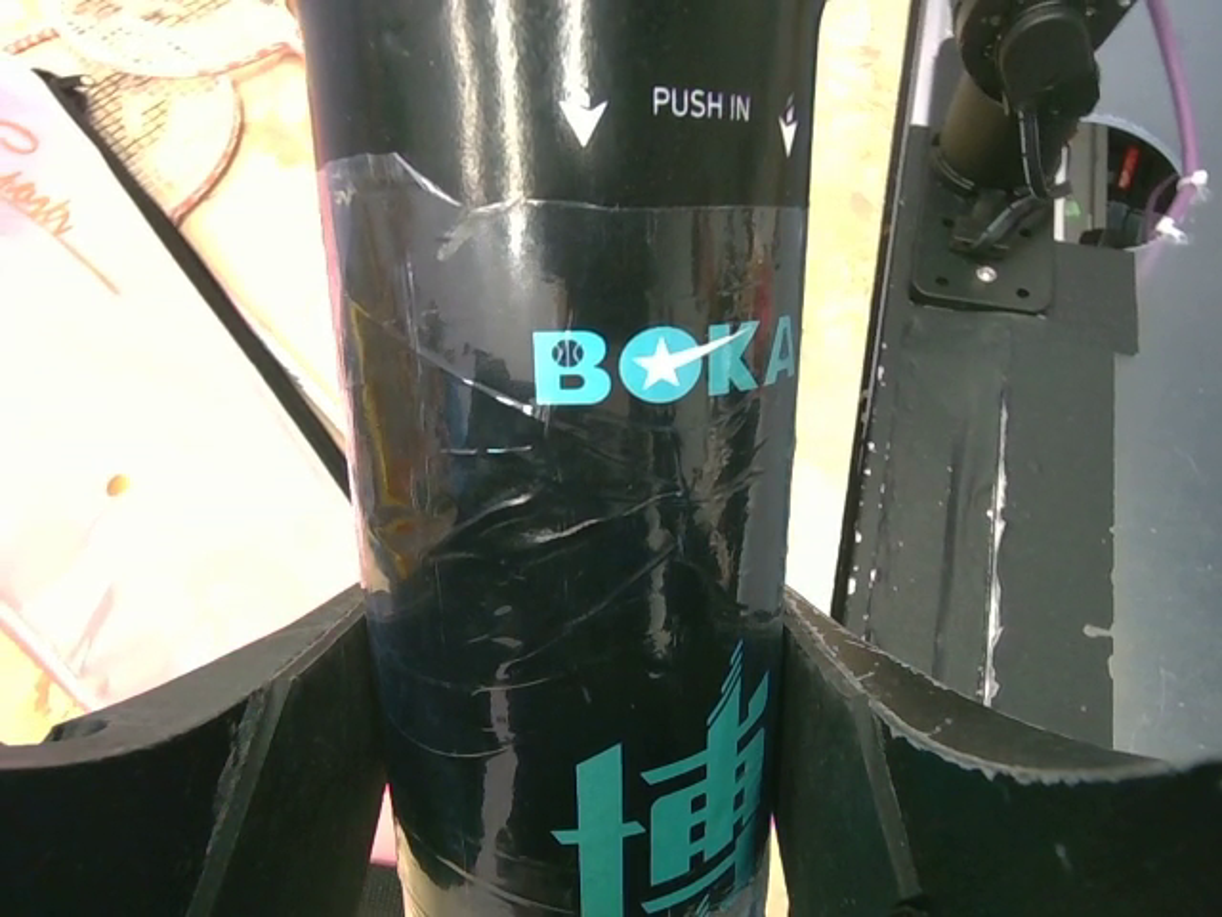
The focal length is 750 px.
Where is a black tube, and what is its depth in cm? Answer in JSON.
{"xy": [566, 186], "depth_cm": 7.4}
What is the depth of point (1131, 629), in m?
0.315
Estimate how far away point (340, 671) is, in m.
0.101
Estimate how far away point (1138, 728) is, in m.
0.300
